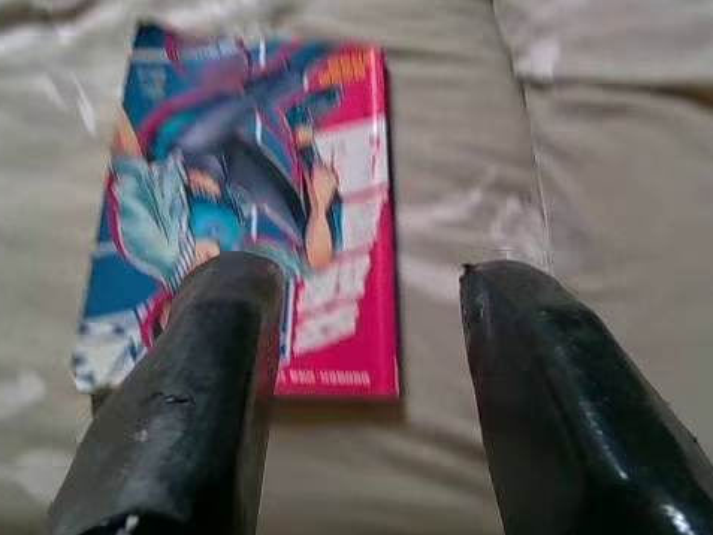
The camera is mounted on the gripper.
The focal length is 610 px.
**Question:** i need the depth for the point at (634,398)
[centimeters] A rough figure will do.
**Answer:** 6

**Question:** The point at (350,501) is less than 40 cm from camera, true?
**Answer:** Yes

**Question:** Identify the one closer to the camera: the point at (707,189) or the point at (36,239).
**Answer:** point at (707,189)

